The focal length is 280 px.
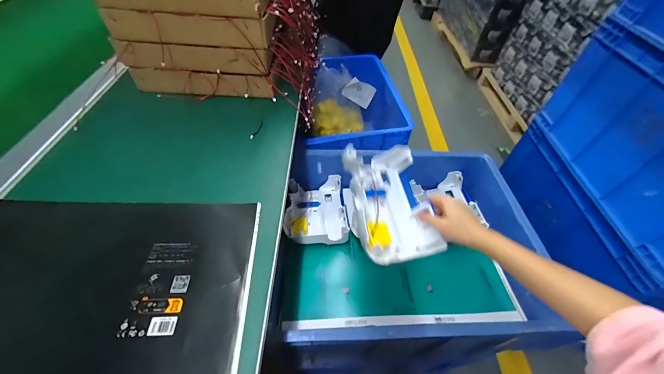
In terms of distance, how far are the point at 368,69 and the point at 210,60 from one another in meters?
0.600

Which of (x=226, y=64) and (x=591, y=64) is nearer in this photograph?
(x=226, y=64)

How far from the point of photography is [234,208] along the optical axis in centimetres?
37.9

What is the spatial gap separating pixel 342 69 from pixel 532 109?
1.223 meters

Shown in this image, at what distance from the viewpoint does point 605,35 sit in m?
0.646

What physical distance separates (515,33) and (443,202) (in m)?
1.791

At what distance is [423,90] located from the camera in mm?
1905

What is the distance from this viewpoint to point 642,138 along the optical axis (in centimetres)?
58.2

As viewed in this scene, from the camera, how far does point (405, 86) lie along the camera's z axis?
1.950 m

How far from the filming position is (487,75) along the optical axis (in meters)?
1.944

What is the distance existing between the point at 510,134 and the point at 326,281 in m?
1.641

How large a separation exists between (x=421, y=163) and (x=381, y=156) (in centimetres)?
30.4

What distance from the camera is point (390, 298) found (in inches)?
23.30

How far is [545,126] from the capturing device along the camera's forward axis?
804 mm

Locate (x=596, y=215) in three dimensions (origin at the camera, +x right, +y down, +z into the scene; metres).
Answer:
(0.606, 0.066, 0.652)

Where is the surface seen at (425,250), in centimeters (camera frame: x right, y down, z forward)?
(14.8, 10.1, 45.0)

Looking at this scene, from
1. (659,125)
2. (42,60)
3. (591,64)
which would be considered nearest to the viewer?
(659,125)

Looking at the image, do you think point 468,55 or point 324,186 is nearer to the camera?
point 324,186

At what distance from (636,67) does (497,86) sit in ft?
4.554

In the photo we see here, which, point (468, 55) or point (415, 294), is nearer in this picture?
point (415, 294)

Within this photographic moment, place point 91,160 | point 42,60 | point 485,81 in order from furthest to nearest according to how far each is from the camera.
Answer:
point 485,81, point 42,60, point 91,160

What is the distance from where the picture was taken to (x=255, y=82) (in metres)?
0.499

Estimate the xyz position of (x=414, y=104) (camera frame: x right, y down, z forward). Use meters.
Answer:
(0.528, -0.525, 1.812)
